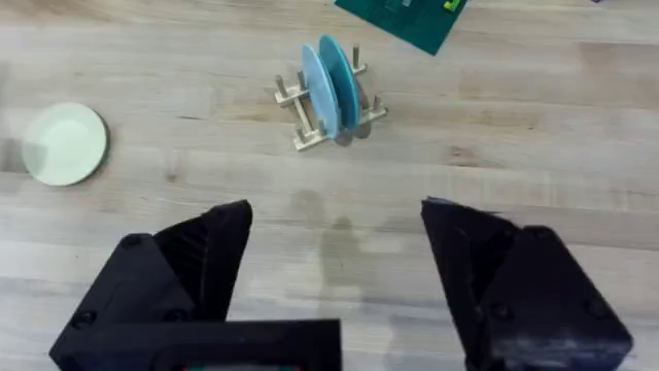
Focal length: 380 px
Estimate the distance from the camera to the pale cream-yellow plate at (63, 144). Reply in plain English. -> The distance between the lens and the pale cream-yellow plate at (63, 144) is 51.1 centimeters.
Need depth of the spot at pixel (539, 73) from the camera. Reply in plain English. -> In this image, the depth of the spot at pixel (539, 73) is roughly 50.5 centimeters.
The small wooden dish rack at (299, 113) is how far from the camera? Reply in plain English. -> By my estimate, the small wooden dish rack at (299, 113) is 50.3 centimeters from the camera.
